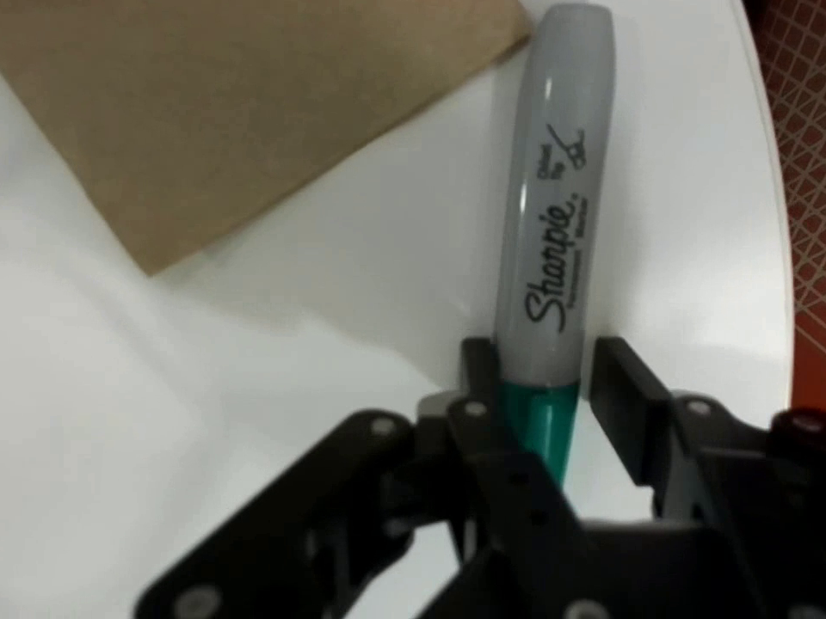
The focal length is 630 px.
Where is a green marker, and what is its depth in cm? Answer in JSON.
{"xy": [564, 104], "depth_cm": 13.8}
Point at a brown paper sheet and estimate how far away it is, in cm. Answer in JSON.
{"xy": [201, 100], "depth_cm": 14.7}
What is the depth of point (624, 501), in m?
0.190
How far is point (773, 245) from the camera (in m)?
0.161
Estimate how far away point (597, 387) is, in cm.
16.6
